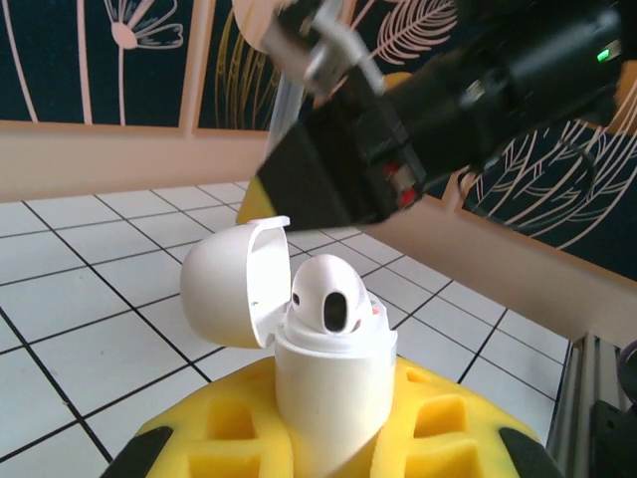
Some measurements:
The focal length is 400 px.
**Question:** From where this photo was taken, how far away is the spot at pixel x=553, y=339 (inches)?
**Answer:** about 23.9 in

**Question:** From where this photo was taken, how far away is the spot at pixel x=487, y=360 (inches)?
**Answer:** about 19.9 in

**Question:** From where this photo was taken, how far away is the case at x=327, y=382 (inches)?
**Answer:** about 2.3 in

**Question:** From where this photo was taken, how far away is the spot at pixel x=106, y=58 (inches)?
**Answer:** about 22.8 in

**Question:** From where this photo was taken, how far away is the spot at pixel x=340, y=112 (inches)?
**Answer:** about 7.5 in

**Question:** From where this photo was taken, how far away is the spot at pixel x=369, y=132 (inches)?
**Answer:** about 6.6 in

